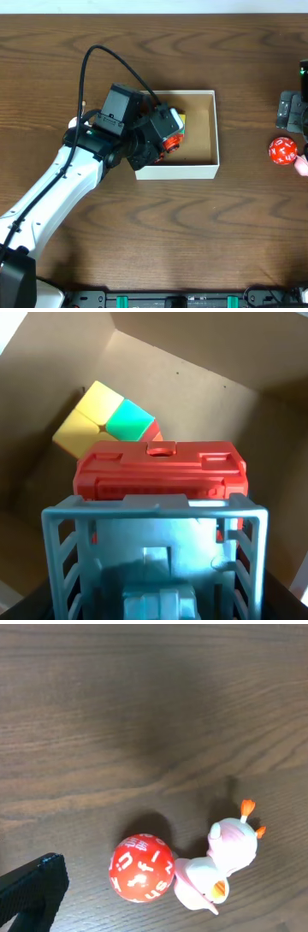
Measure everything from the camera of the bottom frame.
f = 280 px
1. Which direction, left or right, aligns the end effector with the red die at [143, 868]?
left
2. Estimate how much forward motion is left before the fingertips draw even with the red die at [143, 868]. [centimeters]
11.9 centimeters
